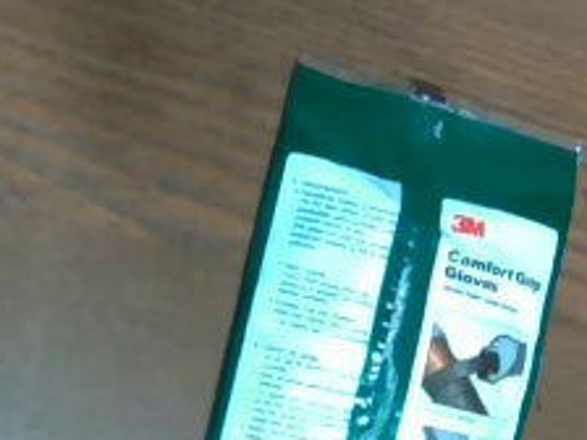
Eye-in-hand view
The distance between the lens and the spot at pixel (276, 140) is 14.6 in.
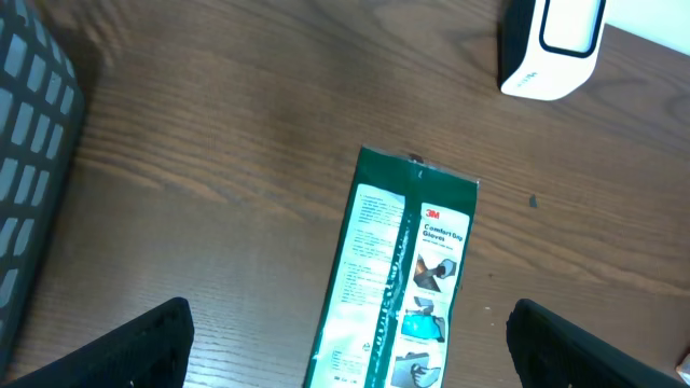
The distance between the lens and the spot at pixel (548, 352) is 3.0 in.
